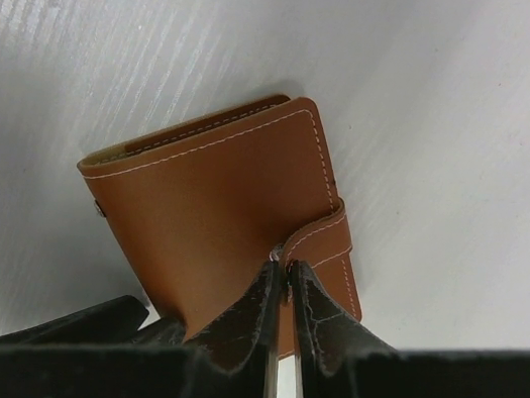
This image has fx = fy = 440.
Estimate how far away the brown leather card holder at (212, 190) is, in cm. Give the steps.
Real size ≈ 7.8 cm
Edges: (129, 261), (341, 200)
Apparent size = sqrt((341 - 129)^2 + (261 - 200)^2) = 221 px
Depth = focal length * real size / apparent size = 440 * 7.8 / 221 = 15.5 cm
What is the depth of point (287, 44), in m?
0.14
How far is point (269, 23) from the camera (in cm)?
13.8
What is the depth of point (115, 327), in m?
0.16
